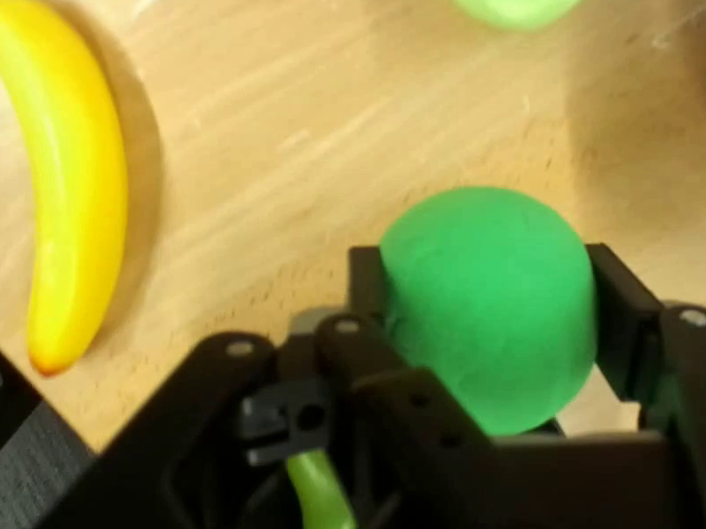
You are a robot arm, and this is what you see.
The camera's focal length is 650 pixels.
**Question:** For this image, determine the depth of point 257,254. I need it in mm.
**Answer:** roughly 326 mm

**Question:** How far does point 526,276 lie from the point of view of this shot? I need it in mm.
**Answer:** roughly 141 mm

**Question:** Estimate the camera's range to point 405,145. I need it in mm.
**Answer:** roughly 298 mm

**Question:** Does point 699,425 lie beyond 40 mm of the camera? True or false?
**Answer:** true

**Question:** what's the real distance point 189,256 to point 526,276
I need it in mm.
**Answer:** roughly 223 mm

**Question:** Looking at this photo, is point 670,82 farther from the camera than point 189,256? True or false?
**Answer:** false

**Question:** Where along the depth axis is point 265,187, counting from the camera? I need it in mm.
**Answer:** roughly 313 mm

